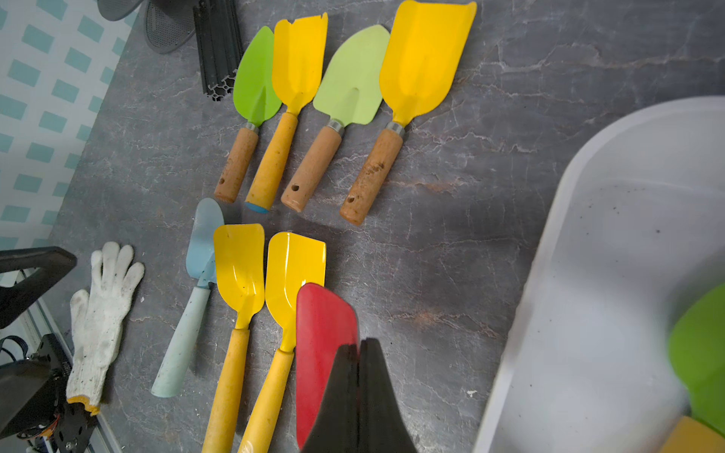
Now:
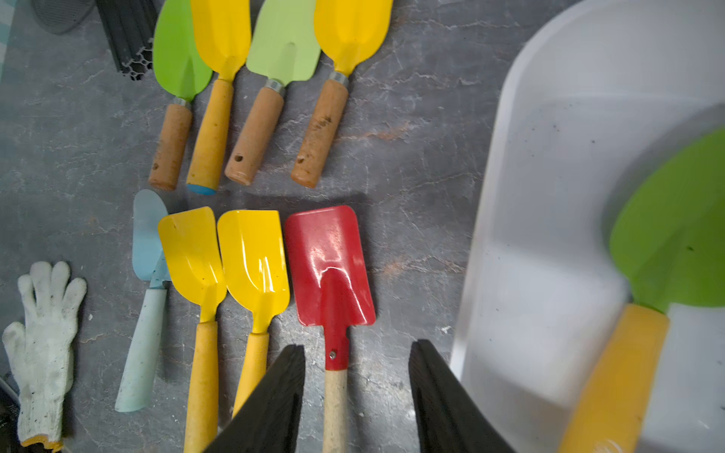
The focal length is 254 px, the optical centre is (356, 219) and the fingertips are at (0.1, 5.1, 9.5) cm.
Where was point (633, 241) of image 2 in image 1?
[696, 348]
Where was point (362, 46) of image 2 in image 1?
[422, 101]
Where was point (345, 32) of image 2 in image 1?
[408, 86]
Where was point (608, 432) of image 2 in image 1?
out of view
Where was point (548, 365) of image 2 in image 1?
out of view
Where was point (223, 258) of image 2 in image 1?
[267, 273]
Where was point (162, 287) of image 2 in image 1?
[207, 287]
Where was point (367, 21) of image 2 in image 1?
[430, 79]
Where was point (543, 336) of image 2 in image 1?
[580, 426]
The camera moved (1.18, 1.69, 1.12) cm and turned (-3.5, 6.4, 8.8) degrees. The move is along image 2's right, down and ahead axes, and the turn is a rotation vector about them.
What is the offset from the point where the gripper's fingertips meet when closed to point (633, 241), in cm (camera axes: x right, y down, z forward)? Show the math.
Match in image 1: (696, 348)
Lens distortion: small, but non-square pixels can throw off triangulation
Depth by eye ≈ 14.8 cm
Right of the camera = (x - centre x) · depth / focal length = (633 - 356) · 14.8 / 254 = 16.1 cm
Down from the camera = (y - centre y) · depth / focal length = (241 - 219) · 14.8 / 254 = 1.3 cm
From the fingertips = (right, down, depth) - fingertips = (16.1, 1.3, 14.8) - (0.1, 5.1, 9.5) = (16.0, -3.8, 5.3) cm
Would closing now pinch that exact spot? no
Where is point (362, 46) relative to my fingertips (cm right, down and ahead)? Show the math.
Match in image 1: (422, 101)
Lens distortion: small, but non-square pixels can throw off triangulation
Depth by eye ≈ 20.9 cm
Right of the camera ≈ 0.5 cm
Down from the camera ≈ -13.3 cm
From the fingertips = (right, down, depth) - fingertips = (0.5, -13.3, 20.9) - (0.1, 5.1, 9.5) = (0.4, -18.4, 11.4) cm
Would closing now pinch that exact spot? no
